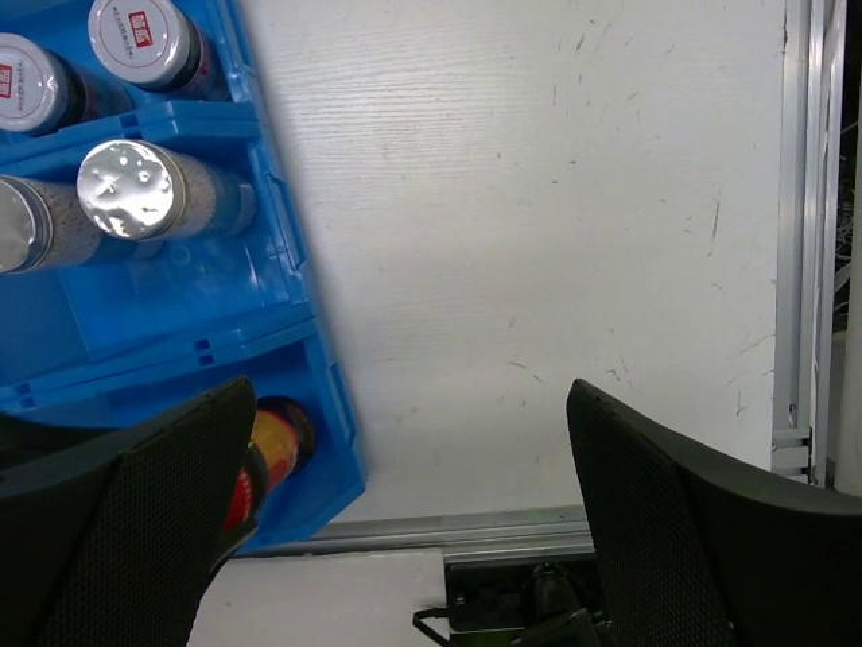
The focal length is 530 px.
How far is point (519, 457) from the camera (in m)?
0.49
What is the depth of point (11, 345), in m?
0.40
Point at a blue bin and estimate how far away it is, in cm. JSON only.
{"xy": [249, 299], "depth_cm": 46.6}
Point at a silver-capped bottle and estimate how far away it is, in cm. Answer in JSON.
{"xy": [142, 192], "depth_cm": 30.3}
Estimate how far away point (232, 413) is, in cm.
13.4
